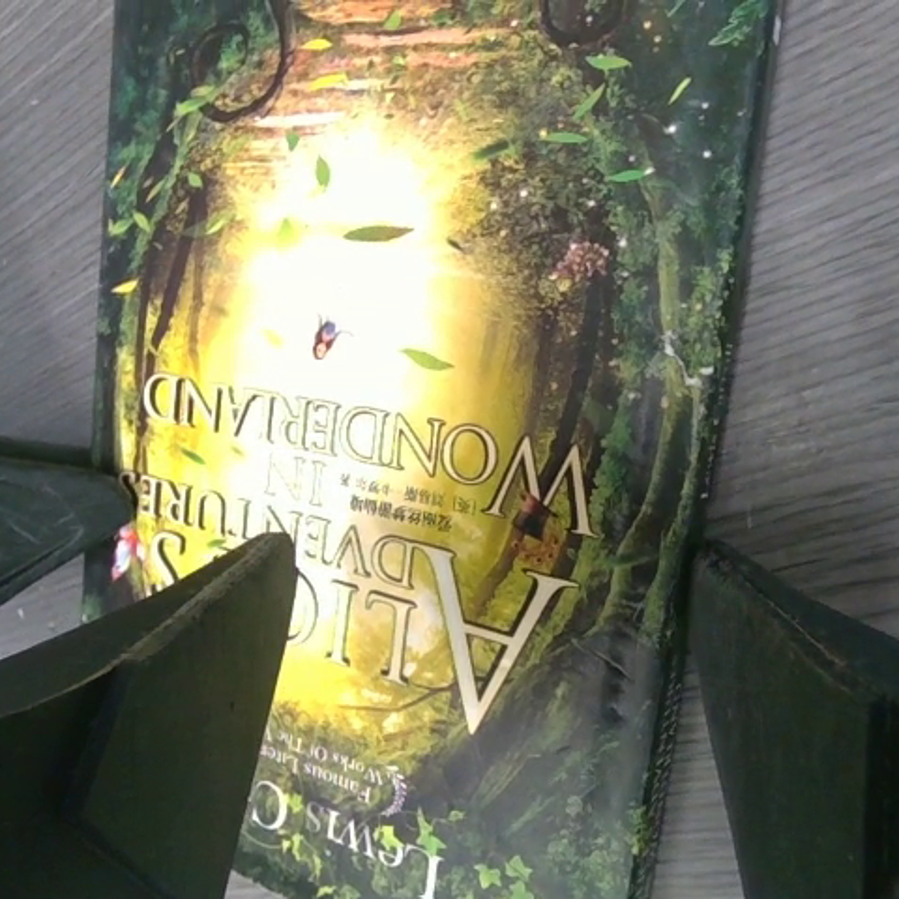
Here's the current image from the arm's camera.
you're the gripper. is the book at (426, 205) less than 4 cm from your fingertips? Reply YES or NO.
NO.
